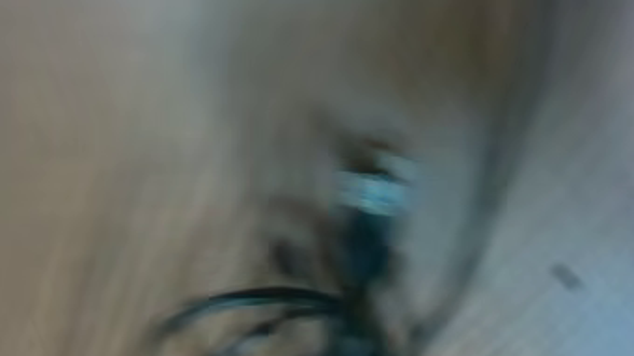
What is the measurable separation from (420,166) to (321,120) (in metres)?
0.038

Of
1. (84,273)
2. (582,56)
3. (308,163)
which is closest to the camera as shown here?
(582,56)

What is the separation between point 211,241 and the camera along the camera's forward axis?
0.233 m

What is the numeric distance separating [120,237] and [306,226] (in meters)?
0.076

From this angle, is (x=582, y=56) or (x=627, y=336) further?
(x=627, y=336)

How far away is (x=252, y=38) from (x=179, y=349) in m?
0.135

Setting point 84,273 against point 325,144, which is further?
point 84,273

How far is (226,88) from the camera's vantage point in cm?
21.2

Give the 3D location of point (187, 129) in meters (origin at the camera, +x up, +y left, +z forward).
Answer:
(0.017, 0.047, 0.218)

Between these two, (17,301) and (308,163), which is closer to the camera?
(308,163)

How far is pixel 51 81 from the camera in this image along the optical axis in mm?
219

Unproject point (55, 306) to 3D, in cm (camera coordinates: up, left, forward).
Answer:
(-5.6, 11.5, 25.3)

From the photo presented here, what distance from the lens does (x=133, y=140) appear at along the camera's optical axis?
0.222 metres

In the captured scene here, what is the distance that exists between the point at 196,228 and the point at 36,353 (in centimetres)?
10.8

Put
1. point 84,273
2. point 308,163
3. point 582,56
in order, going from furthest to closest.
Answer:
1. point 84,273
2. point 308,163
3. point 582,56

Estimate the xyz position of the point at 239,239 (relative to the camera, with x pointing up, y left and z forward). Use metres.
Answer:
(-0.024, 0.030, 0.231)

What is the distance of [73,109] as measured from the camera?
0.221 meters

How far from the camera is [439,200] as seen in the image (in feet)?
0.709

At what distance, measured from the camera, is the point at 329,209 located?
222 millimetres

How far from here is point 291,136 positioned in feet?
0.705

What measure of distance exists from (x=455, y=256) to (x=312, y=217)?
5.4 centimetres

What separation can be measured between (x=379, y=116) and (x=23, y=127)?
0.135 metres

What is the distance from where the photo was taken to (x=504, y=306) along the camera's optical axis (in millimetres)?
227
